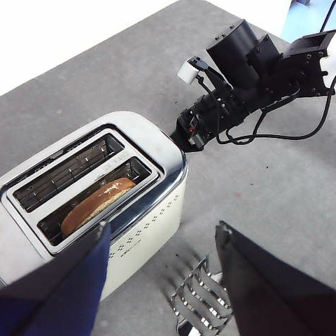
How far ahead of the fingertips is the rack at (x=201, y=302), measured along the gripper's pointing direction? 26.1 cm
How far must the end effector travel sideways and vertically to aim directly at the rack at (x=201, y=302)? right 5.5 cm, then down 28.2 cm
